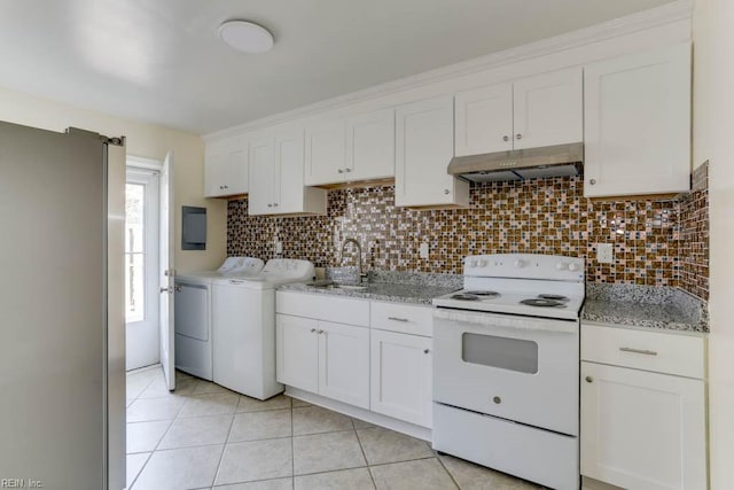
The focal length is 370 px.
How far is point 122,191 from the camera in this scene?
1342 mm

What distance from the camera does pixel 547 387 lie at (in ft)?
5.79

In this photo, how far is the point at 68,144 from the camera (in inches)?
46.8

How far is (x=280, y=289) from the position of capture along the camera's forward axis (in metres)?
2.85

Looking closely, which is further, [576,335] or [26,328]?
[576,335]

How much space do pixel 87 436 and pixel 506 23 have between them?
2.52m

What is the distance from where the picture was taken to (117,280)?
1.33m

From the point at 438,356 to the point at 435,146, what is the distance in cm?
132

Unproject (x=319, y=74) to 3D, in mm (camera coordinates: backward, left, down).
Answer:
(-2424, 315, -1131)

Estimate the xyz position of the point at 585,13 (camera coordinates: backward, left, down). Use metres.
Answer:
(-1.79, -1.07, -1.13)

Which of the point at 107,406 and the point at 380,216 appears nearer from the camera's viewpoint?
the point at 107,406

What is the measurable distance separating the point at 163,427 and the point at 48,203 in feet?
6.18

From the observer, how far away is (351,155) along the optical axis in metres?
2.77

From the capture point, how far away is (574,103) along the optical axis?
198 centimetres

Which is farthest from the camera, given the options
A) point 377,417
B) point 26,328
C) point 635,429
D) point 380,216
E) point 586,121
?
point 380,216

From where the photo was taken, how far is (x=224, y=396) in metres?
2.90

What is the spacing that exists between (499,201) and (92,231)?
2.23 m

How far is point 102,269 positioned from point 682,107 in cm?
257

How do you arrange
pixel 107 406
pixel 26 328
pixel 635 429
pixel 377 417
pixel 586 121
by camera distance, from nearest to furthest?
1. pixel 26 328
2. pixel 107 406
3. pixel 635 429
4. pixel 586 121
5. pixel 377 417

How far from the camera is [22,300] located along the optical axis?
3.59ft

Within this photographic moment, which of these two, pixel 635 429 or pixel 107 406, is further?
pixel 635 429

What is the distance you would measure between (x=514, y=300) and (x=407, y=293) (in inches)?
26.4

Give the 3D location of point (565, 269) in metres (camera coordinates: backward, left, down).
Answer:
(-2.19, -1.19, 0.14)
